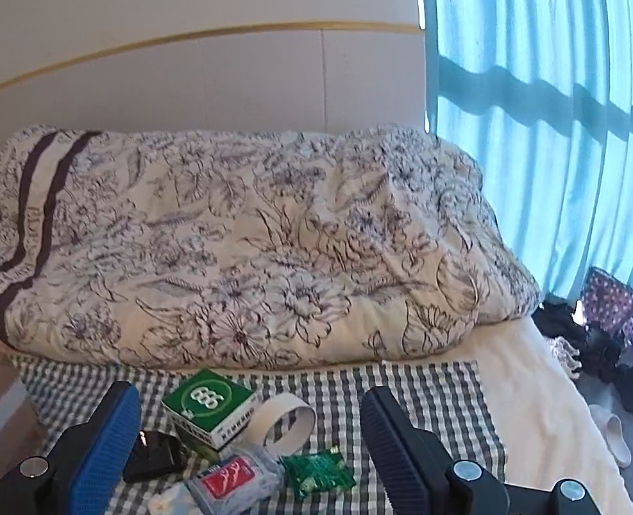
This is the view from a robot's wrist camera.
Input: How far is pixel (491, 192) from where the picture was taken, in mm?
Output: That's 1398 millimeters.
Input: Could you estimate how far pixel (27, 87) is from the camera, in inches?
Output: The camera is 44.0 inches from pixel (27, 87).
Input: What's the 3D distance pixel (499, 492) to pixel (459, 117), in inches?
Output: 55.7 inches or so.
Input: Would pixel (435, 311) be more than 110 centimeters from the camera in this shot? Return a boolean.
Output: false
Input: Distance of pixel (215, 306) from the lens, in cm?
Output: The camera is 57.7 centimeters from pixel (215, 306).
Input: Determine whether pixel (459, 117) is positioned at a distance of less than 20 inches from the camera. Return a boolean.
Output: false
